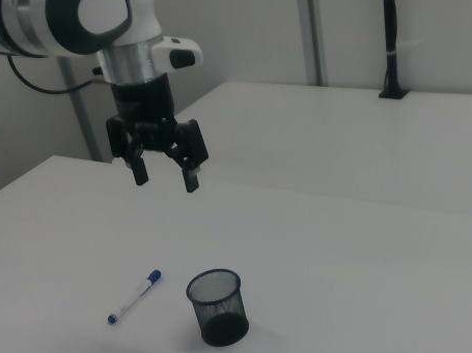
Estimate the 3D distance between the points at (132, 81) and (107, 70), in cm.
3.4
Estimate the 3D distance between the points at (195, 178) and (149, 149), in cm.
7.5
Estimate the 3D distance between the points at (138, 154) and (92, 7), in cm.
26.9
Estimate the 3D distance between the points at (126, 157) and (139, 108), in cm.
11.5
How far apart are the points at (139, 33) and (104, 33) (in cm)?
7.5
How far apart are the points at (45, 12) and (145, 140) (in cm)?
24.0
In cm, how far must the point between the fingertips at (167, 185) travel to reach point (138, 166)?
5.2
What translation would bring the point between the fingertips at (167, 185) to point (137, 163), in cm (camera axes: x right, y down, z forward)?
-4.4, -3.3, 0.0
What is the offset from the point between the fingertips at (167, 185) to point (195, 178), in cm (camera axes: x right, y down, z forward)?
4.7, -0.8, -3.6
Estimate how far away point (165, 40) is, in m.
0.810
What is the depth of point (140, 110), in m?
0.820
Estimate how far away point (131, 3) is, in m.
0.751
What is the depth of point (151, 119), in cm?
82.9
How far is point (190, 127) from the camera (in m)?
0.839
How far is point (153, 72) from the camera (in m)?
0.800
